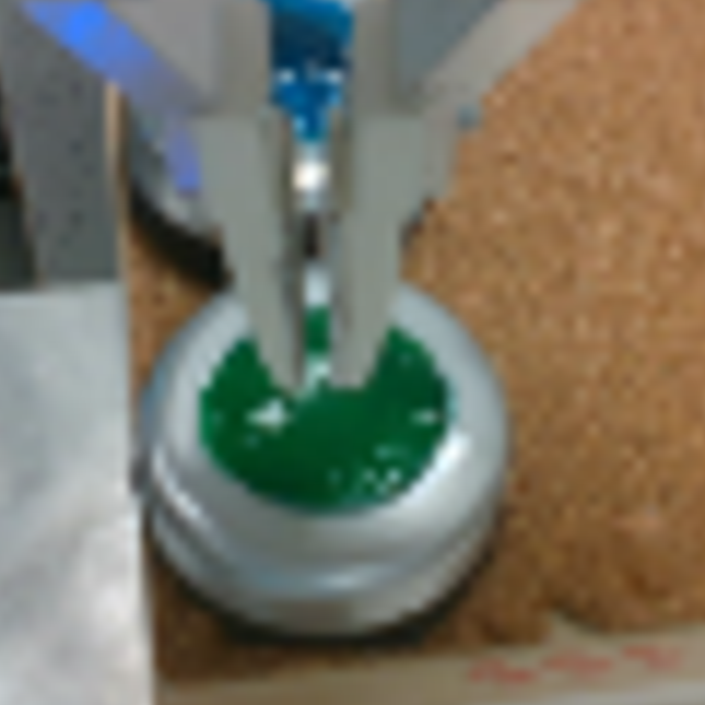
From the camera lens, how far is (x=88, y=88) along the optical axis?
1225mm

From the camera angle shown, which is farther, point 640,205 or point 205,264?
point 640,205

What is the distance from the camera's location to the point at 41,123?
125.2cm

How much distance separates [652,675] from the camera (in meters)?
0.259

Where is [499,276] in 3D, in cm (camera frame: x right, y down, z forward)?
(3.3, -1.7, 27.9)

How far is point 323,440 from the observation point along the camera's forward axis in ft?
0.684

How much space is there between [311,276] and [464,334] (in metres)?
0.031

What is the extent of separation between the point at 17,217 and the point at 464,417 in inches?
58.85

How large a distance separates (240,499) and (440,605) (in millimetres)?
50

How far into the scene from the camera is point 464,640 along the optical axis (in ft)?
0.769

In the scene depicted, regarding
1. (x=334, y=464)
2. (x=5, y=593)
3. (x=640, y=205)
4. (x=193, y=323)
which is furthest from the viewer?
(x=5, y=593)

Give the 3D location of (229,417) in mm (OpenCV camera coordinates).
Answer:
(-21, 11, 212)

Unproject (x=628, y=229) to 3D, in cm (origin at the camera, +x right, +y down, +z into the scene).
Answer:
(6.5, -2.9, 28.9)

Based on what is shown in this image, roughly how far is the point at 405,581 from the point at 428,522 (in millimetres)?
11

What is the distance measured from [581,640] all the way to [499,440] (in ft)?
0.152

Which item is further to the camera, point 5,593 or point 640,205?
point 5,593

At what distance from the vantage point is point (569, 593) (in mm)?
241

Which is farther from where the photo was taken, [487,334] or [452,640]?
[487,334]

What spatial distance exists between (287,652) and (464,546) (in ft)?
0.132

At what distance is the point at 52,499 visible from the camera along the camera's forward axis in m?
0.692

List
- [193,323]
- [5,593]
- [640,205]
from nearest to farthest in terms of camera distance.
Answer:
[193,323], [640,205], [5,593]

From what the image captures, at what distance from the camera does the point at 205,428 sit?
0.699 ft

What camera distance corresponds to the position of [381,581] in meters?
0.211
